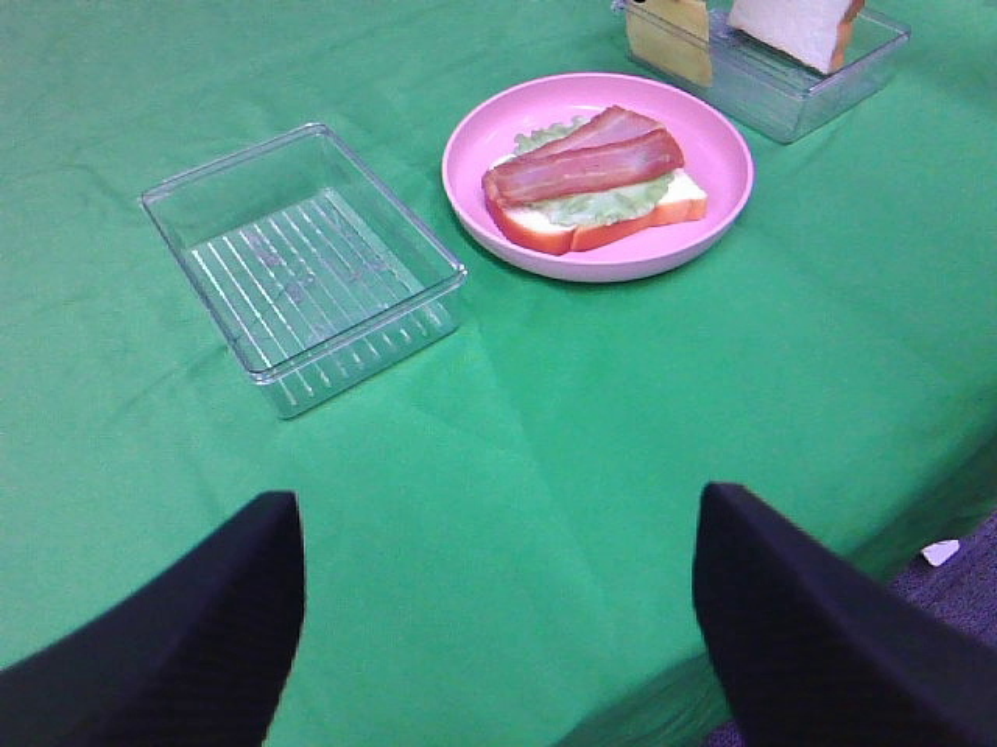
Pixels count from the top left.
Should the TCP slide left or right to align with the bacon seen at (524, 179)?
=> Hmm, right.
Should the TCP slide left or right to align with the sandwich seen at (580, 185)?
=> Hmm, right.
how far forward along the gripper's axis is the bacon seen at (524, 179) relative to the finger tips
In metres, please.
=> 0.419 m.
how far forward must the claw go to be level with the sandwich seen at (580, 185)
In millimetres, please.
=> Roughly 412 mm ahead of the tips.
